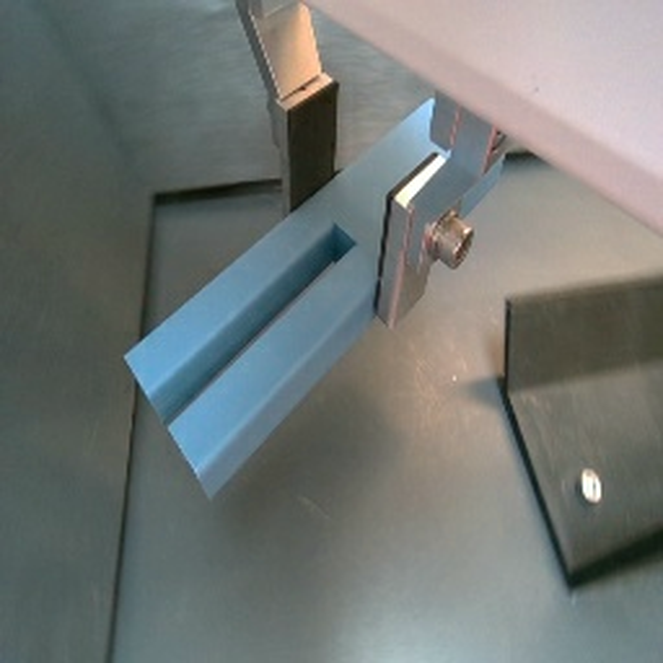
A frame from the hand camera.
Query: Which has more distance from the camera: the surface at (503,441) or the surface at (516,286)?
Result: The surface at (516,286)
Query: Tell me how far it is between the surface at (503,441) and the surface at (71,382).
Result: 22.3 centimetres
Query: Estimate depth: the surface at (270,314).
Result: 14.6 centimetres
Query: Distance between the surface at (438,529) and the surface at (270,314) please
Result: 12.2 centimetres
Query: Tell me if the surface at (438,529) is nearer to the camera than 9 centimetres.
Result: No
